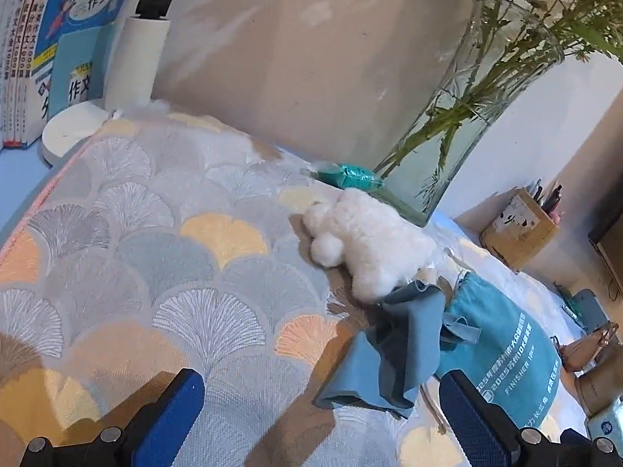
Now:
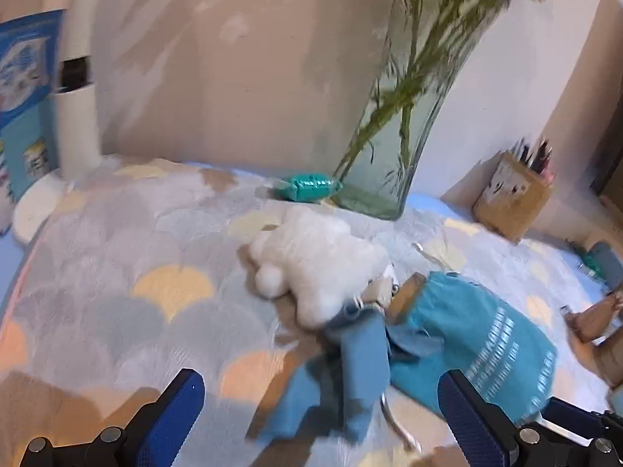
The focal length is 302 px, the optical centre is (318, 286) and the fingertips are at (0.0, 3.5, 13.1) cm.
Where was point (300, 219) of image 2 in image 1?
[360, 199]
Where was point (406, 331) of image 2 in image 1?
[450, 317]
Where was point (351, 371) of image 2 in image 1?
[417, 340]
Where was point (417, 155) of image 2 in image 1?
[455, 171]
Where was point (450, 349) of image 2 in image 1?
[482, 342]
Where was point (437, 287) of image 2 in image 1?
[474, 285]
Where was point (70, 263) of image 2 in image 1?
[110, 185]
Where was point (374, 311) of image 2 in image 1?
[437, 288]
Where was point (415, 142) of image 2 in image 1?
[456, 159]
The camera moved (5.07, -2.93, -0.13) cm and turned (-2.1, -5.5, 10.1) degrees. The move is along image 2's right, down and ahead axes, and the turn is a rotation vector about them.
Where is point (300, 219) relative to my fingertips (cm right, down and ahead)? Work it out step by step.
In image 1: (360, 199)
Lens distortion: small
Corrected for the turn = (360, 199) rotated by (2.1, 5.5, -10.1) degrees = (373, 177)
Disparity in x = 373 − 300 = 73 px
Pixels from centre = 373 − 318 = 55 px
Depth = (focal length × move right − pixels from centre × move ahead) ÷ disparity = (302 × 5.07 − 55 × (-0.13)) ÷ 73 = (1531.14 − (-7.15)) ÷ 73 = 1538.29 ÷ 73 = 21.1 cm
Right of the camera = (x − centre x) × depth ÷ focal length = (300 − 318) × 21.1 ÷ 302 = -1.3 cm
Down from the camera = (y − centre y) × depth ÷ focal length = (219 − 286) × 21.1 ÷ 302 = -4.7 cm
Offset = (right, down, depth) − fingertips = (-1.3, -4.7, 21.1) − (0.0, 3.5, 13.1) = (-1.3, -8.2, 8.0) cm
Is that point where the fingertips would close? no
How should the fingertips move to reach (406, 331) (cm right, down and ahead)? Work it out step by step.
In image 1: (450, 317)
Lens distortion: too large to triangulate
Estimated depth ≈ 17.1 cm
Right of the camera ≈ 5.1 cm
Down from the camera ≈ 2.7 cm
Offset = (right, down, depth) − fingertips = (5.1, 2.7, 17.1) − (0.0, 3.5, 13.1) = (5.1, -0.8, 4.0) cm
Is that point where the fingertips would close? no
